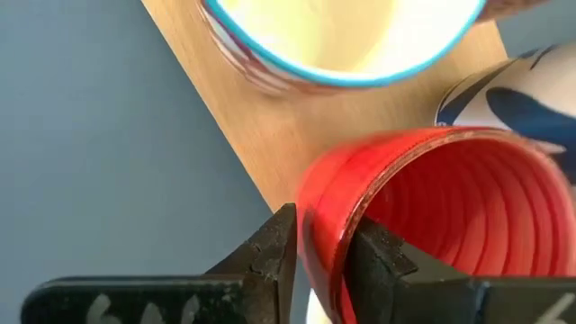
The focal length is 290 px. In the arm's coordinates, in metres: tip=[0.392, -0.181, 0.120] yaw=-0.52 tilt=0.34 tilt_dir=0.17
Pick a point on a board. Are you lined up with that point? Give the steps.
Board: at (271, 135)
Spot straight below the gripper: (276, 180)
Offset right in the image ≈ -0.003 m
Offset up in the image ≈ 0.029 m
Image right, in the arm's axes = (cos(yaw), sin(yaw)) = (cos(-0.52), sin(-0.52)) = (0.868, -0.497)
Image up, in the arm's axes = (-sin(yaw), cos(yaw)) = (0.497, 0.868)
Move = offset right × image right + offset up × image up = -0.003 × (0.868, -0.497) + 0.029 × (0.497, 0.868) = (0.012, 0.027) m
New position = tip + move = (0.392, -0.181) + (0.012, 0.027) = (0.404, -0.154) m
Distance to move = √(0.012² + 0.027²) = 0.030 m
Lined up (within 0.02 m)? 0.030 ≥ 0.02, so no
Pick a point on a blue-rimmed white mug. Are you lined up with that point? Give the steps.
Blue-rimmed white mug: at (342, 37)
Spot straight below the gripper: (276, 180)
Offset right in the image ≈ 0.040 m
Offset up in the image ≈ 0.086 m
Image right, in the arm's axes = (cos(yaw), sin(yaw)) = (cos(-0.52), sin(-0.52)) = (0.868, -0.497)
Image up, in the arm's axes = (-sin(yaw), cos(yaw)) = (0.497, 0.868)
Move = offset right × image right + offset up × image up = 0.040 × (0.868, -0.497) + 0.086 × (0.497, 0.868) = (0.077, 0.055) m
New position = tip + move = (0.392, -0.181) + (0.077, 0.055) = (0.469, -0.126) m
Distance to move = √(0.077² + 0.055²) = 0.095 m
Lined up (within 0.02 m)? 0.095 ≥ 0.02, so no
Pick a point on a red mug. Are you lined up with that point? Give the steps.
Red mug: at (450, 207)
Spot straight below the gripper: (276, 180)
Offset right in the image ≈ 0.065 m
Offset up in the image ≈ -0.002 m
Image right, in the arm's axes = (cos(yaw), sin(yaw)) = (cos(-0.52), sin(-0.52)) = (0.868, -0.497)
Image up, in the arm's axes = (-sin(yaw), cos(yaw)) = (0.497, 0.868)
Move = offset right × image right + offset up × image up = 0.065 × (0.868, -0.497) + (-0.002) × (0.497, 0.868) = (0.055, -0.034) m
New position = tip + move = (0.392, -0.181) + (0.055, -0.034) = (0.447, -0.215) m
Distance to move = √(0.055² + (-0.034)²) = 0.065 m
Lined up (within 0.02 m)? 0.065 ≥ 0.02, so no
